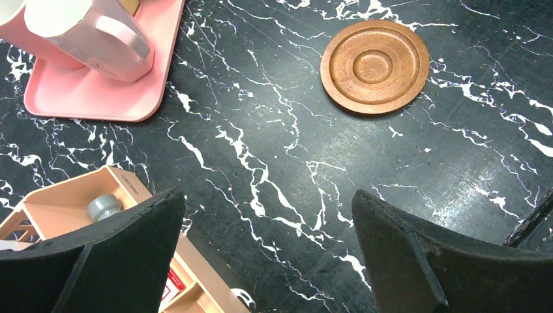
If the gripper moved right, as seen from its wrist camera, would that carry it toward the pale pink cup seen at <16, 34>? No.
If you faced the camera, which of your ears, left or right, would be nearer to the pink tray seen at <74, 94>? Right.
